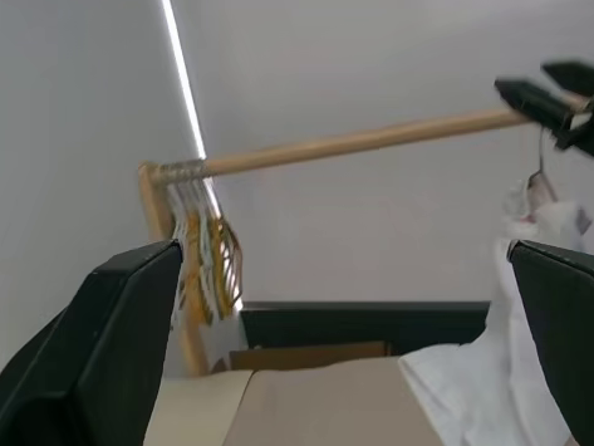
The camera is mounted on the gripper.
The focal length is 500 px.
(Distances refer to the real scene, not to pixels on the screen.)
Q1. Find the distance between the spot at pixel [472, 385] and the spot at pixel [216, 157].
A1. I get 459 millimetres.

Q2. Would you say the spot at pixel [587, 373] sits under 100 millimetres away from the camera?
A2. yes

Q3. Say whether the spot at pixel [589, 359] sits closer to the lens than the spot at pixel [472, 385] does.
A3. yes

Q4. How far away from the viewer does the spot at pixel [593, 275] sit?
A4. Roughly 78 millimetres.

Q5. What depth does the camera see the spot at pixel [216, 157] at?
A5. 713 millimetres, roughly.

